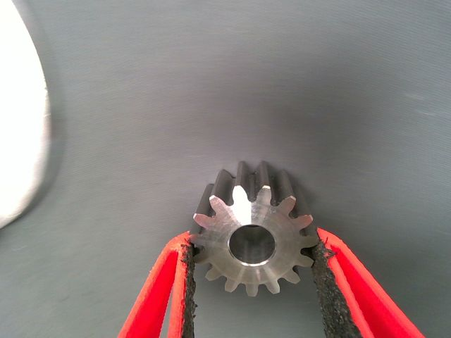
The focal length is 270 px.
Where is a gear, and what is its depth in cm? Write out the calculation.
Pixel: (251, 239)
Opposite edges: (197, 262), (301, 202)
Size in the image = sqrt((301 - 197)^2 + (262 - 202)^2) = 120 px
Real size ≈ 3.9 cm
Distance = focal length * real size / size in the image = 270 * 3.9 / 120 = 8.8 cm
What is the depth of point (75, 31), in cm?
9.5
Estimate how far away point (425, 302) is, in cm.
12.3
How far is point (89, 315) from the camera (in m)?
0.145
